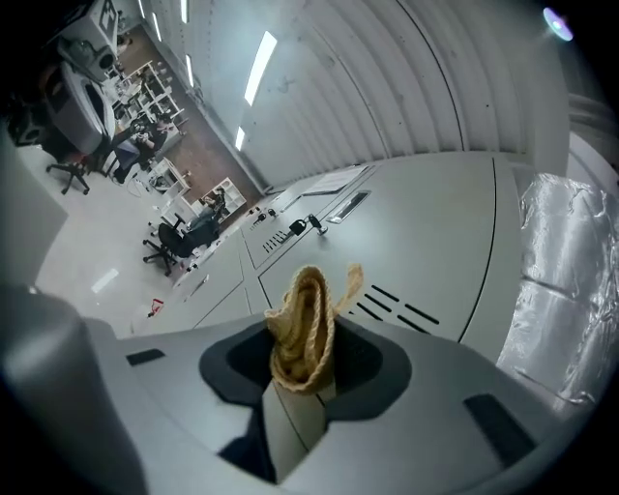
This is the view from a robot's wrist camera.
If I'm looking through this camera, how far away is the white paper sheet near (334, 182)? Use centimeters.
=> 44.4 centimetres
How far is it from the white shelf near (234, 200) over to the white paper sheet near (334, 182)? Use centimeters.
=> 513.5 centimetres
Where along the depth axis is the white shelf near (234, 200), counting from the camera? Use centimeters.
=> 465.9 centimetres
